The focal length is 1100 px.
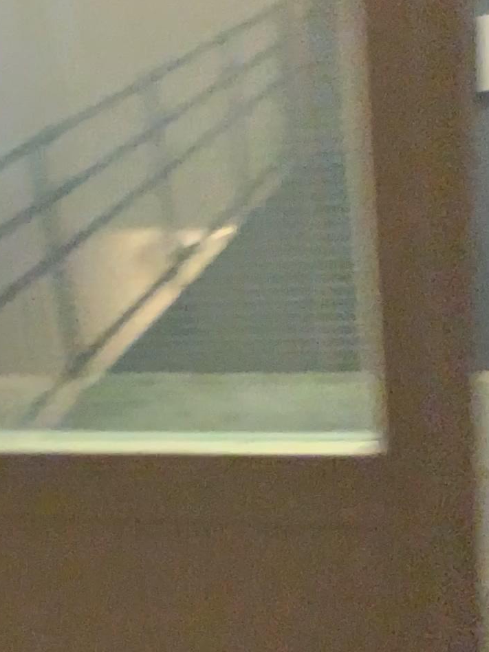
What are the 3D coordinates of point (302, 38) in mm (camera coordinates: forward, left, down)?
(923, -49, -242)

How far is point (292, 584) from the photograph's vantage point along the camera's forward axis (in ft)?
3.70

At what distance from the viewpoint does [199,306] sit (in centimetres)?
103

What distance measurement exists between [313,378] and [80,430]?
243 millimetres

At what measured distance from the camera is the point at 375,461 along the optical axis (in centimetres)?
106

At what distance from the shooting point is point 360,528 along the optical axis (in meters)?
1.09

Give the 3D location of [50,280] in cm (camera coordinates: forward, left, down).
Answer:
(105, 19, -4)

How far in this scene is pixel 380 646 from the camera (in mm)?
1137

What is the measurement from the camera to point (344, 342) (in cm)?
103

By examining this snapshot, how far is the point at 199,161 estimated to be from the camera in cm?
98

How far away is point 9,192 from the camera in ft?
3.34

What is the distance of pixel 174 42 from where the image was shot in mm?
936

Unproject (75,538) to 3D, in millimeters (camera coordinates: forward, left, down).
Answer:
(1147, 176, 222)
